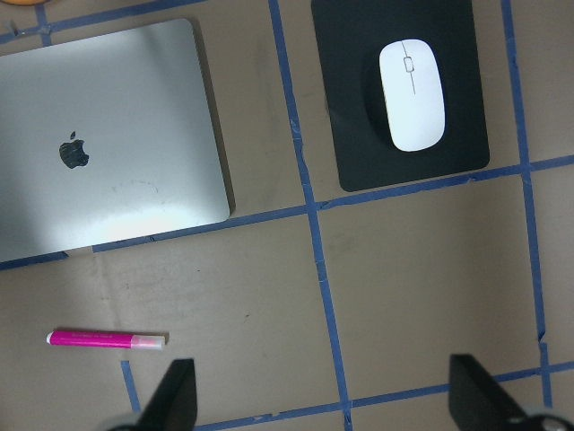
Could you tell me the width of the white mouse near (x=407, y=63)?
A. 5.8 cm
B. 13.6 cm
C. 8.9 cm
A
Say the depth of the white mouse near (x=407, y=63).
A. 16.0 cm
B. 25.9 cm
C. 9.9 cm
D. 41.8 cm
D
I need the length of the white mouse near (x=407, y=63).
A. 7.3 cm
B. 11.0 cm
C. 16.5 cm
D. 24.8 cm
B
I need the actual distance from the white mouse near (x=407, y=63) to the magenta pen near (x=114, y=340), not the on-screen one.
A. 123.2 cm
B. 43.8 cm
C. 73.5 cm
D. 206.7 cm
B
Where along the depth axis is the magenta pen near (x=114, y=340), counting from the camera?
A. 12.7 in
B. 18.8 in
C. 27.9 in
B
